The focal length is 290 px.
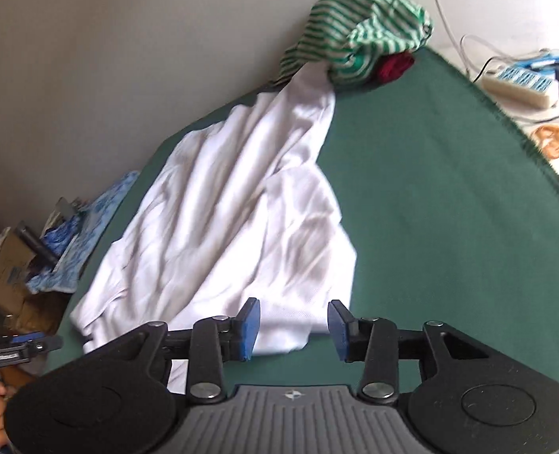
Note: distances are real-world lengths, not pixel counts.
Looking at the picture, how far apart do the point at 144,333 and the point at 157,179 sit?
0.522m

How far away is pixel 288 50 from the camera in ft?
1.916

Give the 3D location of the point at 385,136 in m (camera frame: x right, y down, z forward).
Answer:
(0.113, -0.098, 0.293)

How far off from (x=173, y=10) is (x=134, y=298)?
674 millimetres

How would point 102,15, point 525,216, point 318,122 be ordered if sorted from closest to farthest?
point 525,216 < point 318,122 < point 102,15

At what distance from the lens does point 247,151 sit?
1.314 ft

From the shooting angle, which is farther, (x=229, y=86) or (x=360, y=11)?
(x=229, y=86)

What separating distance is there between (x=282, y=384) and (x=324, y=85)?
0.435 m

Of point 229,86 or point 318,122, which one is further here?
point 229,86

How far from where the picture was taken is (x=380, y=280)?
0.620ft

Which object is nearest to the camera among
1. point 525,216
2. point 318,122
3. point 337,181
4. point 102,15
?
point 525,216

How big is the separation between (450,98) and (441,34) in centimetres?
43.4

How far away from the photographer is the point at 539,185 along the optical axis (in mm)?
160

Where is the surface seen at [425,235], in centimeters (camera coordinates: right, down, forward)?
(10.4, 0.6, 19.2)

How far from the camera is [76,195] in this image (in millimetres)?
1030

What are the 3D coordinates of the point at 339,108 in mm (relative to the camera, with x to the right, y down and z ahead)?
(84, -168, 388)

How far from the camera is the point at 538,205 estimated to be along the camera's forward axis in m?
0.152

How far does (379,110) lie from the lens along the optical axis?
33.5cm

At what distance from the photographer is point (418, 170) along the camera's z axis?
0.238m

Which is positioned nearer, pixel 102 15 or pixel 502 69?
pixel 502 69

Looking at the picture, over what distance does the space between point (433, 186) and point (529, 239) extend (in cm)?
9.3

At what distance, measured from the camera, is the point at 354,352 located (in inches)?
3.55

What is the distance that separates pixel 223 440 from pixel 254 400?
13 mm
